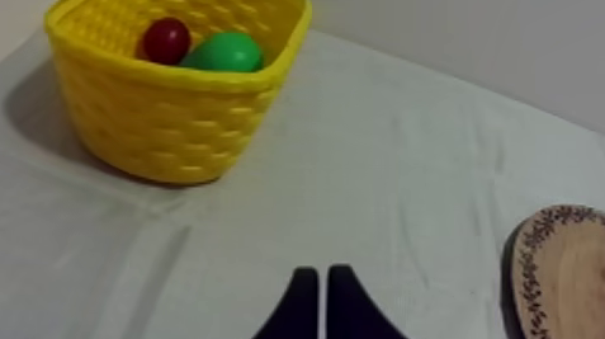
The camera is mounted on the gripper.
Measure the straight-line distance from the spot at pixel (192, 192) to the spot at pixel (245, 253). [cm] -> roughly 6.7 cm
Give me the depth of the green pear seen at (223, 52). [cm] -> Its depth is about 41.0 cm.
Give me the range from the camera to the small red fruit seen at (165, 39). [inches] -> 17.4 in from the camera.
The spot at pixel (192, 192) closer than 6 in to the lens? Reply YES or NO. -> NO
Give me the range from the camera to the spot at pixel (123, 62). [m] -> 0.273 m, roughly.
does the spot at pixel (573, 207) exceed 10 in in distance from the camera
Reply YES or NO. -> YES
